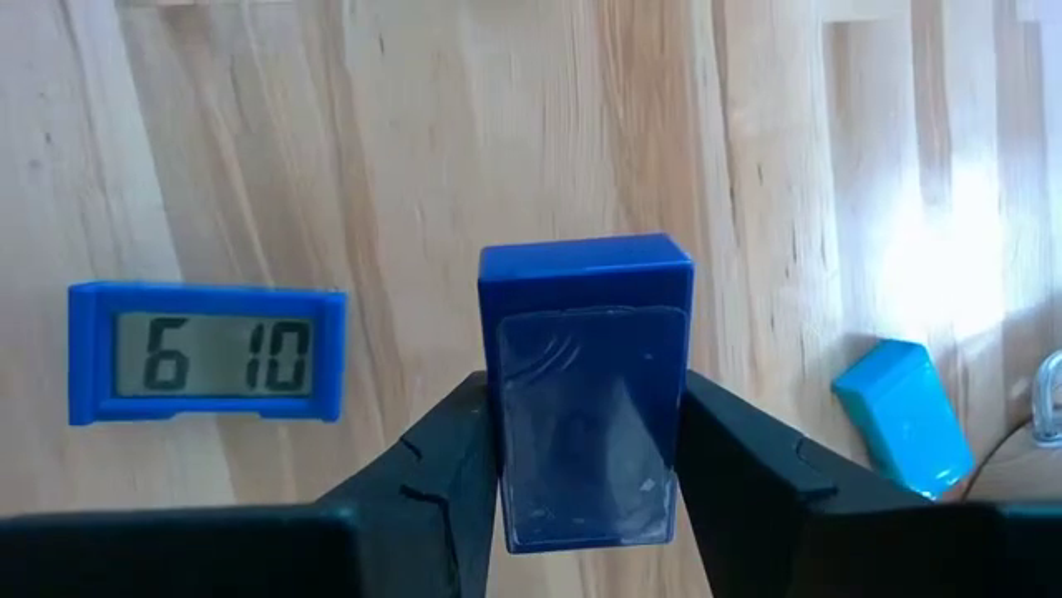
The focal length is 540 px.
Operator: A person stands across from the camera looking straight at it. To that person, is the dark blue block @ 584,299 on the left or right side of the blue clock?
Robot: Left
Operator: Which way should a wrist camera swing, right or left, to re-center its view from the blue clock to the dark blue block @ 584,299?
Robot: Right
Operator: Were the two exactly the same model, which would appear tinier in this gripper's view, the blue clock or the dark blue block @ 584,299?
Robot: The blue clock
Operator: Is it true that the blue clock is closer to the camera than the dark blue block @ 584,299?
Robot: No
